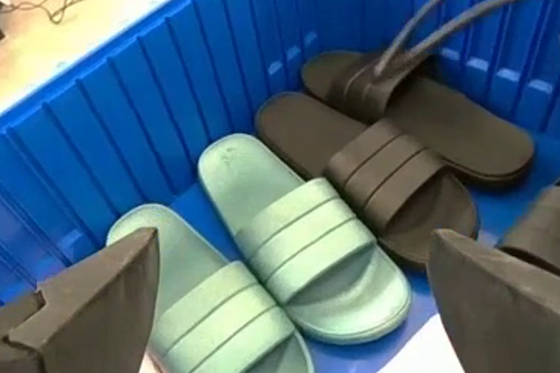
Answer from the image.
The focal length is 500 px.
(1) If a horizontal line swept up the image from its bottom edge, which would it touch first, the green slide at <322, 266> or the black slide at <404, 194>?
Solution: The green slide.
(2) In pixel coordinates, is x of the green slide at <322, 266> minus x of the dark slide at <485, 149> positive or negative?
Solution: Negative.
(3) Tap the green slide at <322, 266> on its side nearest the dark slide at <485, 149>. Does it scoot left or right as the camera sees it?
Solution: Left.
